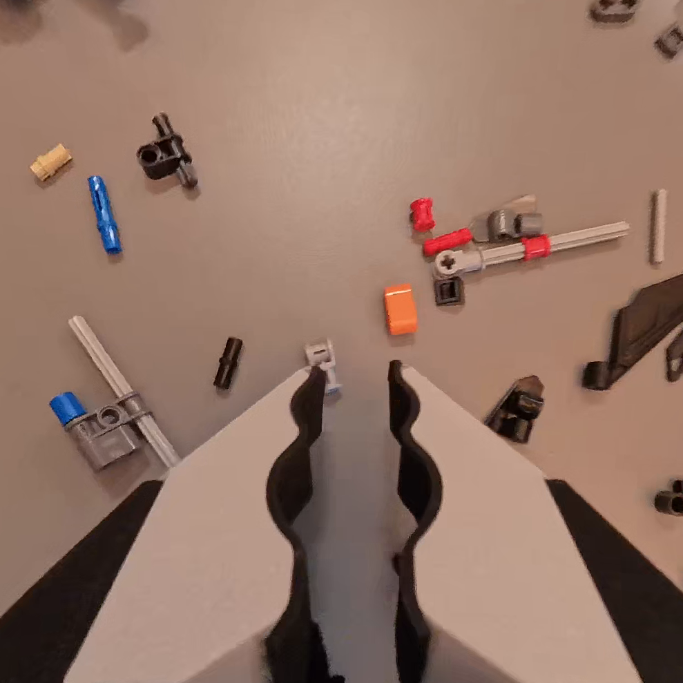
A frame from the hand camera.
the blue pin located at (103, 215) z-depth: 18 cm
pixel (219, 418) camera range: 17 cm
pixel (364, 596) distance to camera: 16 cm
